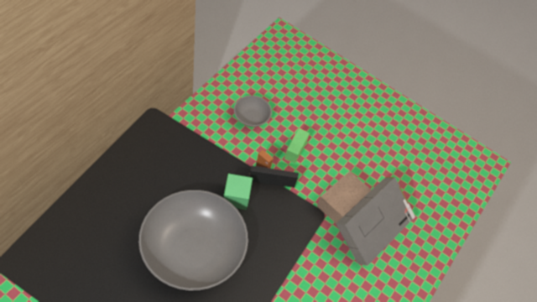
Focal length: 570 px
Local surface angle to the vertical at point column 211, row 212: 51°
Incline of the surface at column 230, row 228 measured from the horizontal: 40°
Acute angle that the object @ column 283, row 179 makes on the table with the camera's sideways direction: 6°
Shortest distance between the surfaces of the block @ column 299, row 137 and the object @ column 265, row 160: 46 mm
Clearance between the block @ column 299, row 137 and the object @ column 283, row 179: 46 mm
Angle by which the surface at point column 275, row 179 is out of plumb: 0°
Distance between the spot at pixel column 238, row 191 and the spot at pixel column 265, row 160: 88 mm
